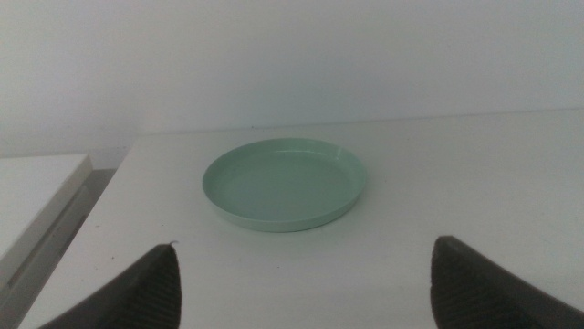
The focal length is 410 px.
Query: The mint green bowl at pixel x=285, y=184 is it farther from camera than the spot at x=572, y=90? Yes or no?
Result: No.
